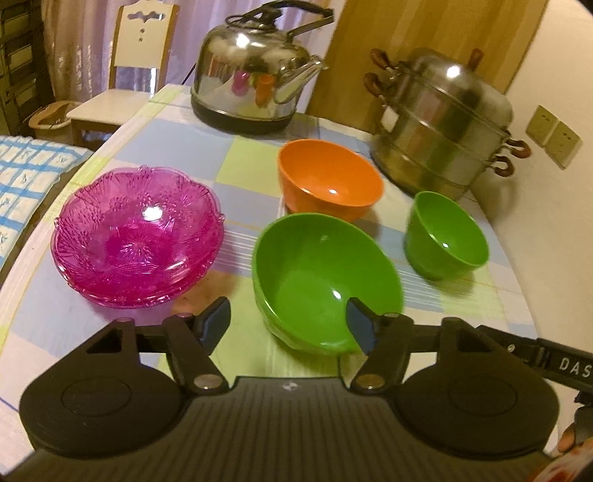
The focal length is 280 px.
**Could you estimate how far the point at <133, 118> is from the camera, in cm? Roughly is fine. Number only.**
44

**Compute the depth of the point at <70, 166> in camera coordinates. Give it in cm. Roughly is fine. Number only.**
66

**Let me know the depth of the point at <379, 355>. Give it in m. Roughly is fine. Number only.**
0.07

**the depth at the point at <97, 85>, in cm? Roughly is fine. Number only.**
122

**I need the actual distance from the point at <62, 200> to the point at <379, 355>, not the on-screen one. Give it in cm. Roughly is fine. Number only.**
40

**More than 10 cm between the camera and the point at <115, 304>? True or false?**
True.

